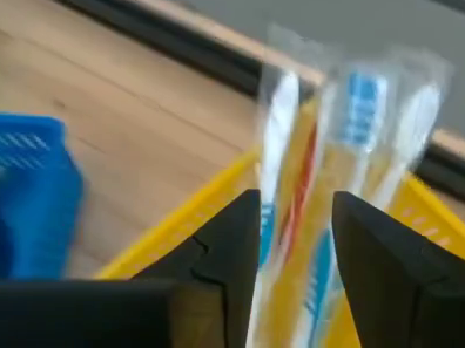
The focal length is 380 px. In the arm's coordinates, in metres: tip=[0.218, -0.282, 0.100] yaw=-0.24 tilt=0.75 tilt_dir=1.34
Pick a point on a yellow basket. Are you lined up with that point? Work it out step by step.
Yellow basket: at (447, 237)
Spot straight below the gripper: (294, 234)
Offset right in the image ~ 0.068 m
Offset up in the image ~ 0.000 m
Image right, in the arm's axes = (cos(yaw), sin(yaw)) = (cos(-0.24), sin(-0.24)) = (0.971, -0.238)
Image up, in the arm's axes = (-sin(yaw), cos(yaw)) = (0.238, 0.971)
Move = offset right * image right + offset up * image up = 0.068 * (0.971, -0.238) + 0.000 * (0.238, 0.971) = (0.066, -0.016) m
New position = tip + move = (0.218, -0.282) + (0.066, -0.016) = (0.284, -0.298) m
Length of the move = sqrt(0.066**2 + (-0.016)**2) = 0.068 m
Lined up (within 0.02 m)? 0.068 >= 0.02, so no
